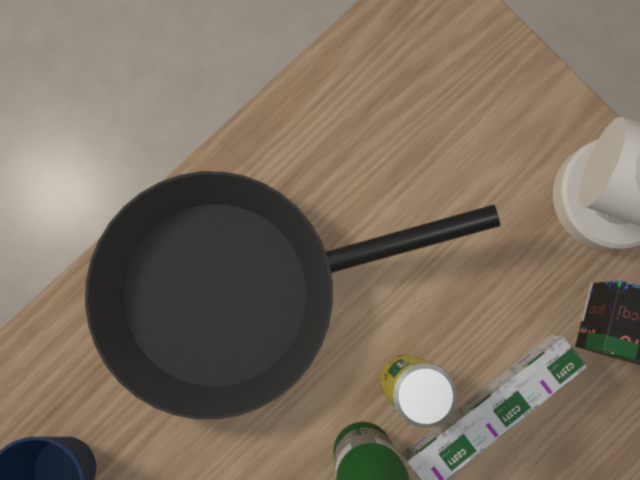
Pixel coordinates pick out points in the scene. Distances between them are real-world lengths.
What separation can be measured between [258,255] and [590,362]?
1.170 feet

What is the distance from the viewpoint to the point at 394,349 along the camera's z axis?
28.80 inches

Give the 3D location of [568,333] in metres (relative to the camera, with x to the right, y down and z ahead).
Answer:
(0.255, 0.096, 0.734)

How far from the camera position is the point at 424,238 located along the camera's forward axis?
681mm

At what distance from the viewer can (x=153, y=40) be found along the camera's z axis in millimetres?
1465

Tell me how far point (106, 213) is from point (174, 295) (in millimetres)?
759

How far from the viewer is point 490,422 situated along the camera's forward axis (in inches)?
26.82

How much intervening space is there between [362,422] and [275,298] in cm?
15.2

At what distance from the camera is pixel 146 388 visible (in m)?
0.694

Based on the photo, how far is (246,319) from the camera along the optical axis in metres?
0.730

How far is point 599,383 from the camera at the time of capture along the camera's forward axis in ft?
2.392

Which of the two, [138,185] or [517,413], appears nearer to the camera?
[517,413]

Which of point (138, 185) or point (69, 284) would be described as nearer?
point (69, 284)

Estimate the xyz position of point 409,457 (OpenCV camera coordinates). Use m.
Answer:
(0.086, 0.208, 0.685)

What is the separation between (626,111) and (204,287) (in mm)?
1079

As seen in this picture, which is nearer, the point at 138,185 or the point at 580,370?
the point at 580,370

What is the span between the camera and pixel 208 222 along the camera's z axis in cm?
73.9

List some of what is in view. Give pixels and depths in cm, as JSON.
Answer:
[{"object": "box", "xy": [494, 409], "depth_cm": 68.2}]
